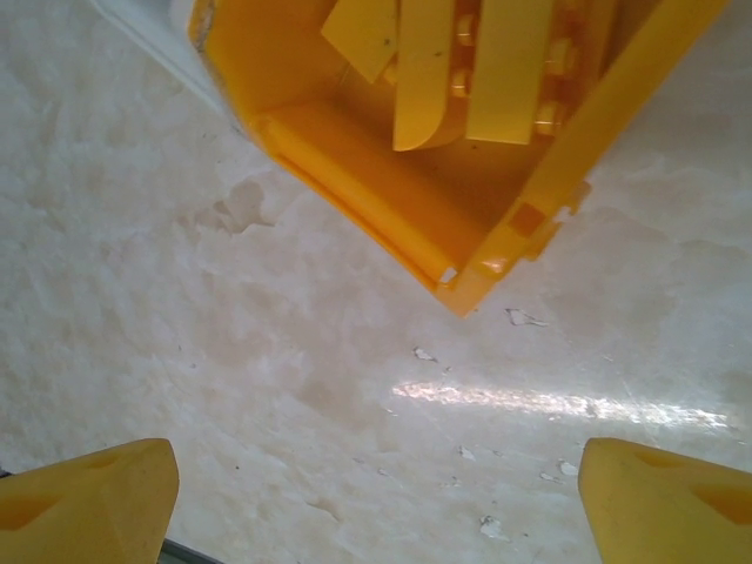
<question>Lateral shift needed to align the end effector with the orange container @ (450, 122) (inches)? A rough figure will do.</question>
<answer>right: 1</answer>
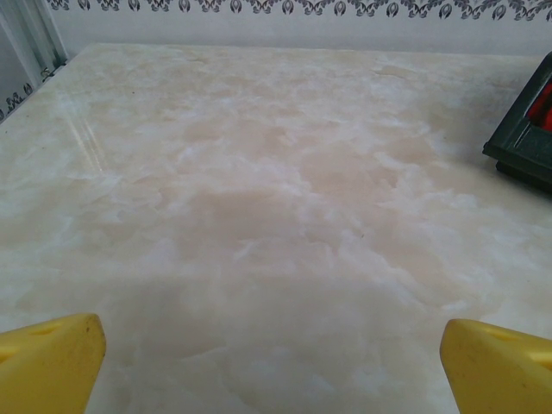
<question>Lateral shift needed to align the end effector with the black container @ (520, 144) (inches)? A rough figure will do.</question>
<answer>right: 6</answer>
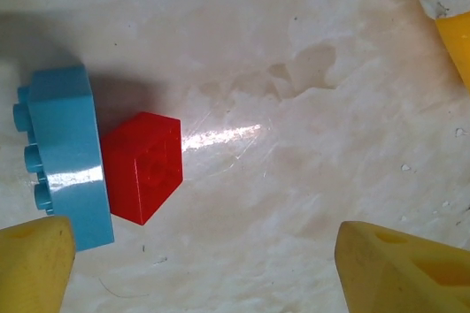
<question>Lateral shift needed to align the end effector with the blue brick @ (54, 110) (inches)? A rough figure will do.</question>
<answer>left: 2</answer>
